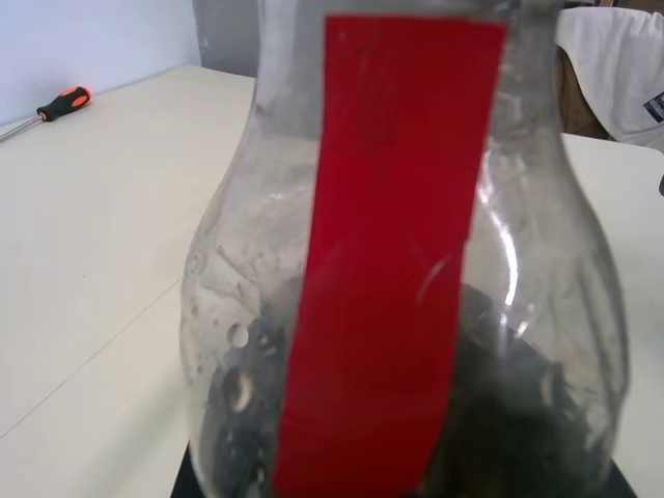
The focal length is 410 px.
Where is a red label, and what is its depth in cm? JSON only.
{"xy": [411, 80], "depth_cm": 5.0}
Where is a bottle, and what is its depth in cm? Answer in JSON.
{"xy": [402, 329], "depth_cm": 5.3}
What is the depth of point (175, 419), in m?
0.228
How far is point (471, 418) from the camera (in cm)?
5.6
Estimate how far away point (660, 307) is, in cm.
28.6
